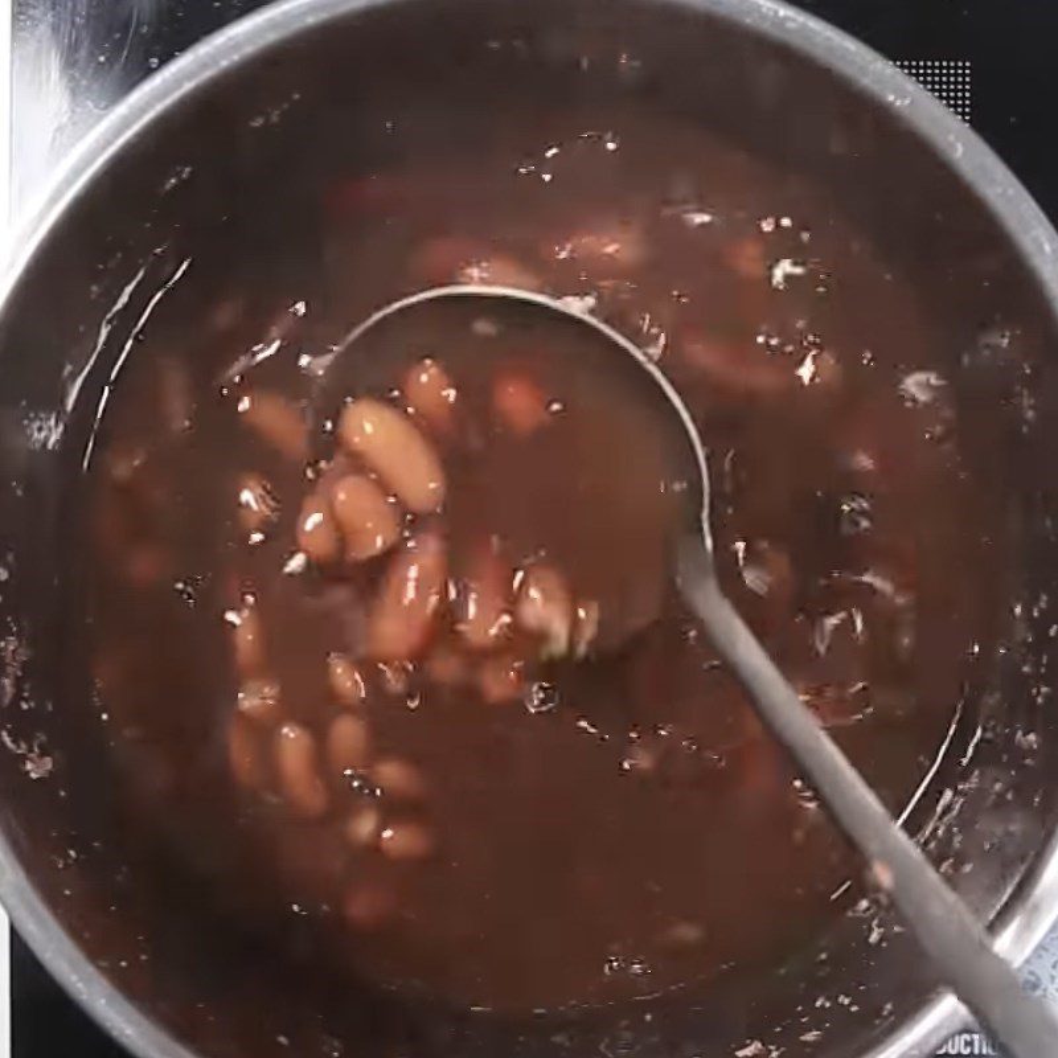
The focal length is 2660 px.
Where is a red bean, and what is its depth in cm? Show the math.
Location: (407, 601)
Opposite edges: (385, 660), (433, 534)
Span in pixels = sqrt((433 - 385)^2 + (660 - 534)^2) = 135 px
Real span: about 2.3 cm
Distance from the camera = focal length * real span / span in pixels = 2660 * 2.3 / 135 = 45.3 cm
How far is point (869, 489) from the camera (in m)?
0.470
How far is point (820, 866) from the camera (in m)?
0.472
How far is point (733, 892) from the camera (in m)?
0.469
